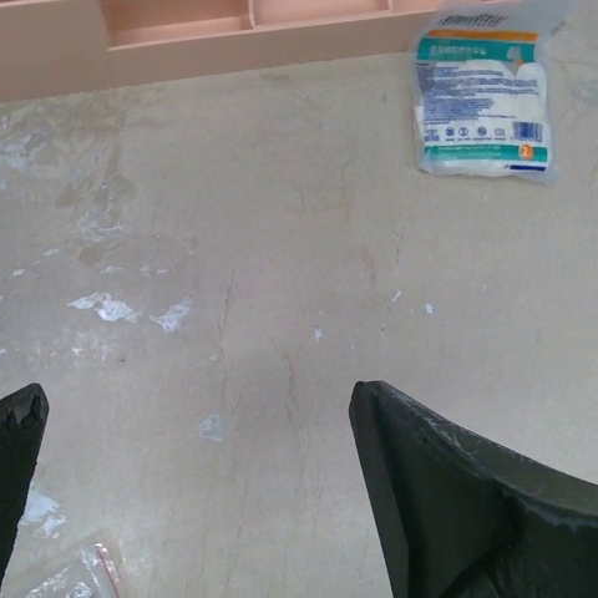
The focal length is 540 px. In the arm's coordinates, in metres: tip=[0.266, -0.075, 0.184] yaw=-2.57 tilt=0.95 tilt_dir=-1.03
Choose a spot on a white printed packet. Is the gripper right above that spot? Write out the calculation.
White printed packet: pixel (480, 84)
Going straight down, the gripper lands at: (208, 381)
Gap right in the picture ≈ 0.167 m
Gap up in the picture ≈ 0.184 m
Picture right, in the arm's axes = (cos(yaw), sin(yaw)) = (cos(-2.57), sin(-2.57)) = (-0.841, -0.541)
Picture up, in the arm's axes = (-sin(yaw), cos(yaw)) = (0.541, -0.841)
Move = gap right * picture right + gap up * picture up = 0.167 * (-0.841, -0.541) + 0.184 * (0.541, -0.841) = (-0.041, -0.245) m
Target = tip + move = (0.266, -0.075) + (-0.041, -0.245) = (0.225, -0.320) m
Length of the move = sqrt((-0.041)^2 + (-0.245)^2) = 0.248 m
Lined up (within 0.02 m)? 0.248 >= 0.02, so no
